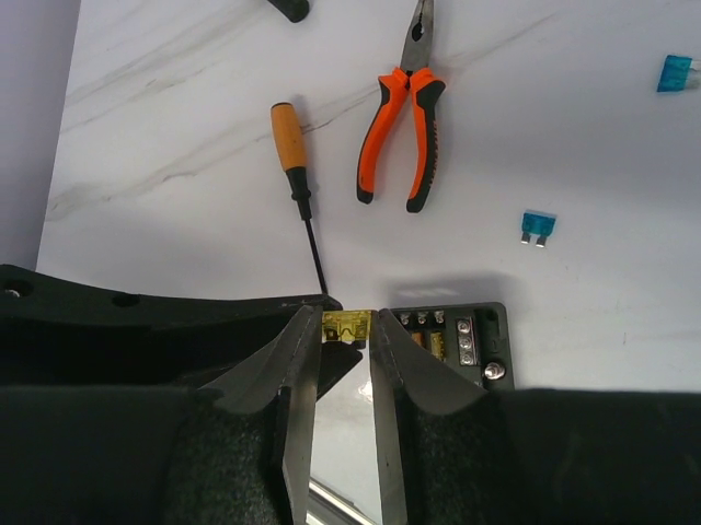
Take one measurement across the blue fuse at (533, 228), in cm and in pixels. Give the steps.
True size ~ 1.8 cm
Edges: (522, 226), (552, 232)
Apparent size = sqrt((552 - 522)**2 + (232 - 226)**2) = 31 px
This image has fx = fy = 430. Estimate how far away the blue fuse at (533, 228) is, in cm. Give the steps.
Depth = focal length * true size / apparent size = 430 * 1.8 / 31 = 25.0 cm
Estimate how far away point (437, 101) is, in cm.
29.0
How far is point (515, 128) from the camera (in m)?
0.27
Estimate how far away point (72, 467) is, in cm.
3.0
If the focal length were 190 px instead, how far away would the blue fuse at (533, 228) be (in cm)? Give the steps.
Depth = focal length * true size / apparent size = 190 * 1.8 / 31 = 11.0 cm
